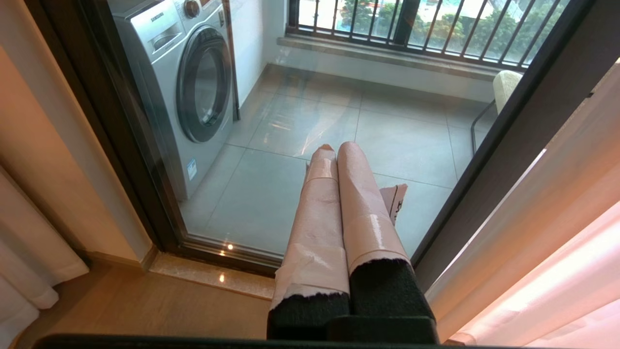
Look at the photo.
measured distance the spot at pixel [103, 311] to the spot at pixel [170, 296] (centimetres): 23.3
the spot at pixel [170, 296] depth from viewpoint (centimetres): 118.7
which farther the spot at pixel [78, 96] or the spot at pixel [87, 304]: spot at pixel [87, 304]
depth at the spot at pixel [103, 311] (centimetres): 113.3
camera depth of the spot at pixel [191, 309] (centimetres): 116.3
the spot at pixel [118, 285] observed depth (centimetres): 119.5
